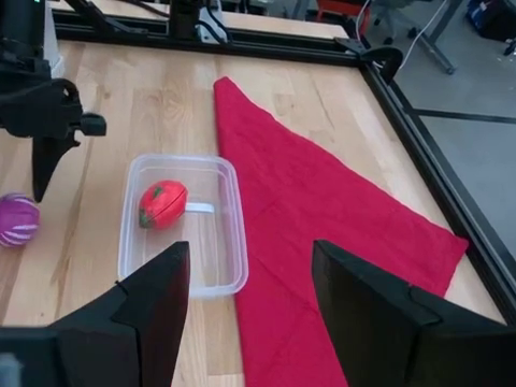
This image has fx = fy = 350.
Input: Horizontal position check: is the purple-and-white striped ball right or left of the red fruit at <163, 199> in the image?
(A) right
(B) left
Output: (B)
Input: To get to the purple-and-white striped ball, must the red cloth at <309, 202> move right or left in the picture?
(A) left
(B) right
Output: (A)
Input: Advancing 40 cm: do the gripper fingertips stop short of the purple-and-white striped ball?
(A) No
(B) Yes
Output: (A)
Input: Would the fingertips undershoot the red cloth at <309, 202> if the gripper advanced 20 cm?
(A) Yes
(B) No
Output: (A)
